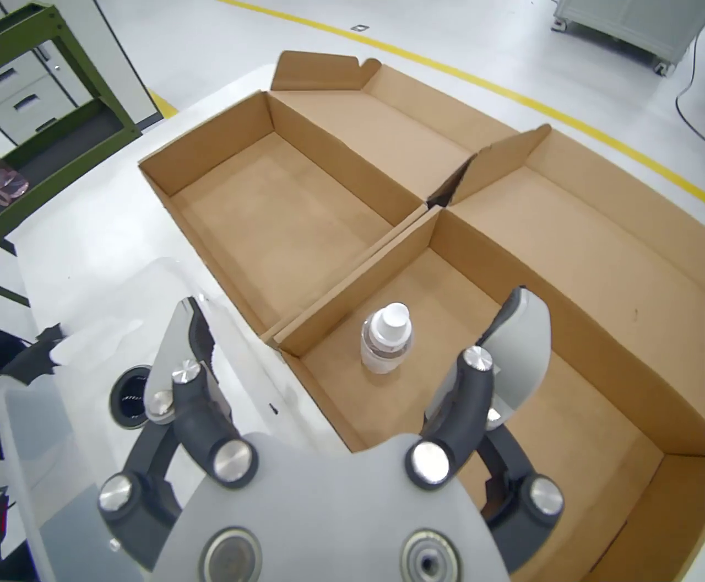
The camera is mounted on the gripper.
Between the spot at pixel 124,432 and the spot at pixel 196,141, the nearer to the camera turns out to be the spot at pixel 124,432.
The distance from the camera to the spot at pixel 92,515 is 23.3 centimetres.
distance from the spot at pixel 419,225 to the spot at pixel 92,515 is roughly 43.4 centimetres
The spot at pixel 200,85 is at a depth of 166.4 centimetres.
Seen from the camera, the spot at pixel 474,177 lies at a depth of 25.9 centimetres.
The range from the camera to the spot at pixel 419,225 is 25.5 centimetres.
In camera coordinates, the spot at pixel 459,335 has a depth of 27.0 centimetres.
